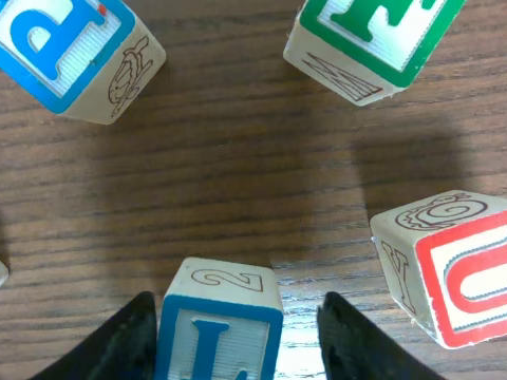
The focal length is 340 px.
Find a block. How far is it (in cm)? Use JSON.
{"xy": [461, 243], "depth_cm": 8.1}
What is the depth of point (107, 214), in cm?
11.3
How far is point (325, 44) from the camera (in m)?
0.079
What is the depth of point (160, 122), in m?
0.110
